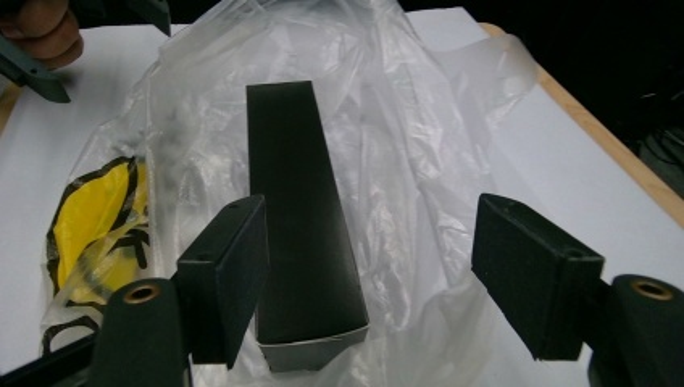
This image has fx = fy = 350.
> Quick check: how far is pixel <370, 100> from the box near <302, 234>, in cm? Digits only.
16.3
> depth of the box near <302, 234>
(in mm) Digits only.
175
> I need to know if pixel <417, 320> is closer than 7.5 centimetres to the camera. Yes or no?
No.
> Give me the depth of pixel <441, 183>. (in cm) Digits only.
20.7
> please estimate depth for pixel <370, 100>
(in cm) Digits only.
29.6
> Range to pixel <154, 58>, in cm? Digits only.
35.2
